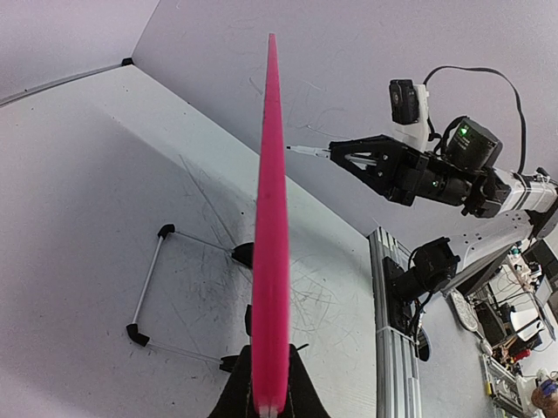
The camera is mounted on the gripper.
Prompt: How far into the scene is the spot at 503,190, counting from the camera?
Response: Approximately 34.0 centimetres.

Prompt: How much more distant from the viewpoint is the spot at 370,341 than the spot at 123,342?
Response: by 21.6 centimetres

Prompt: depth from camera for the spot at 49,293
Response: It's about 21.5 centimetres away.

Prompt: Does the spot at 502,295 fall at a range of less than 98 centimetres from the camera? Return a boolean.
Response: False

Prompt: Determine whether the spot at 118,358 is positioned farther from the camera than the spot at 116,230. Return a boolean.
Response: False

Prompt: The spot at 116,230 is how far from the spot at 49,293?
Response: roughly 11.3 centimetres

